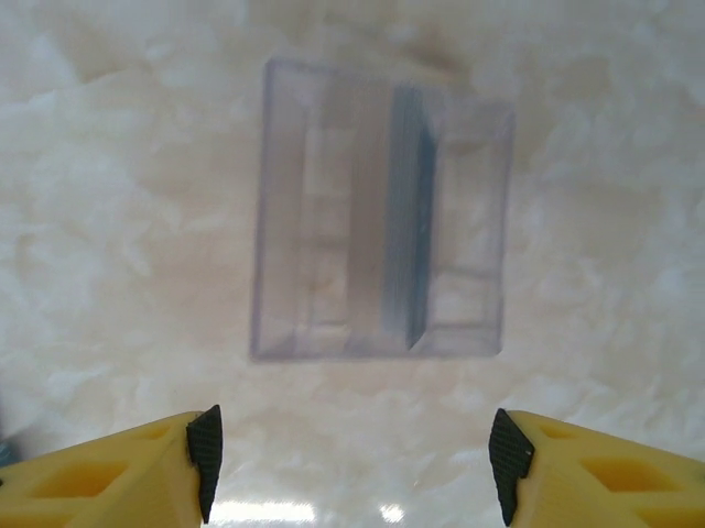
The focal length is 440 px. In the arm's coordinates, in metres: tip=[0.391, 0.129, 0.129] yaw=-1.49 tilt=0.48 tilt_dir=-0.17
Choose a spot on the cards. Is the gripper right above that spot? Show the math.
Cards: at (411, 220)
Where the gripper would land: (321, 343)
Gap right in the picture ≈ 0.045 m
Gap up in the picture ≈ 0.061 m
Picture right, in the arm's axes = (cos(yaw), sin(yaw)) = (cos(-1.49), sin(-1.49)) = (0.081, -0.997)
Picture up, in the arm's axes = (-sin(yaw), cos(yaw)) = (0.997, 0.081)
Move = gap right * picture right + gap up * picture up = 0.045 * (0.081, -0.997) + 0.061 * (0.997, 0.081) = (0.064, -0.040) m
Goal = tip + move = (0.391, 0.129) + (0.064, -0.040) = (0.455, 0.089) m
Distance to move = sqrt(0.064^2 + (-0.040)^2) = 0.075 m
Lined up (within 0.02 m)? 0.075 >= 0.02, so no
